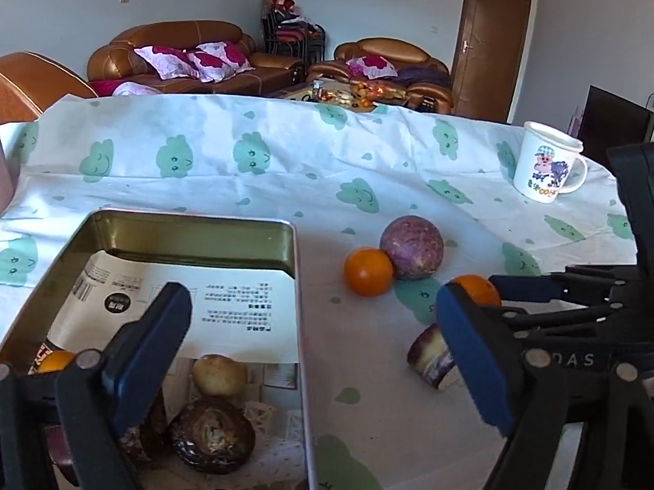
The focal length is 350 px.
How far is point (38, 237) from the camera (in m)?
0.23
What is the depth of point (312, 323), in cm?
21.7
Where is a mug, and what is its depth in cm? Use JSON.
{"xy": [549, 156], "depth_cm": 39.6}
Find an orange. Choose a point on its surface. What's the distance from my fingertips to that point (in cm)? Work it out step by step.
Where the fingertips would meet: at (311, 284), depth ≈ 13.1 cm
Orange: at (367, 267), depth ≈ 23.2 cm
Forward = object depth - fingertip depth = 23.2 - 13.1 = 10.1 cm
Right of the fingertips ≈ 3.8 cm
Down from the fingertips ≈ 1.6 cm
Straight-line distance = √(forward² + right² + down²) = √(10.1² + 3.8² + 1.6²) = 10.9 cm
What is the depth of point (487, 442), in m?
0.14
